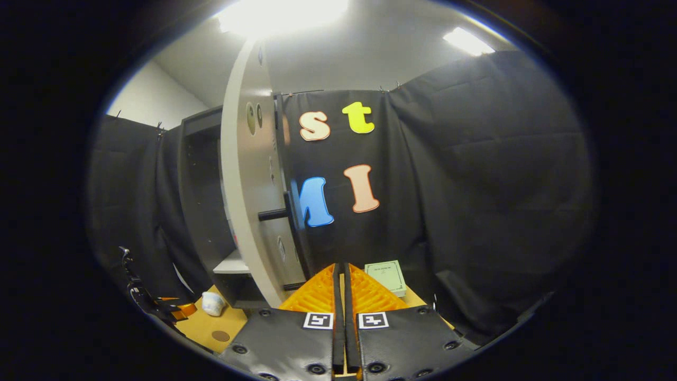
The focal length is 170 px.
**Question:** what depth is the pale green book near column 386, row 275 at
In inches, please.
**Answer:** 23.7 inches.

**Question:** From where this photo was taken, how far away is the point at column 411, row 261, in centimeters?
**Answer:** 85.7 centimeters.

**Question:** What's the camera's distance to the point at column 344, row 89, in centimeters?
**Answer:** 106.8 centimeters.

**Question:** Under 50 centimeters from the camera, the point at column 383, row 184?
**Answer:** No.

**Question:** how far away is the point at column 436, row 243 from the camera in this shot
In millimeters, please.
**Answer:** 771 millimeters.

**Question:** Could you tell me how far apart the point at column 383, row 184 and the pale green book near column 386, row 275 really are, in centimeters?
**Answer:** 56.8 centimeters.

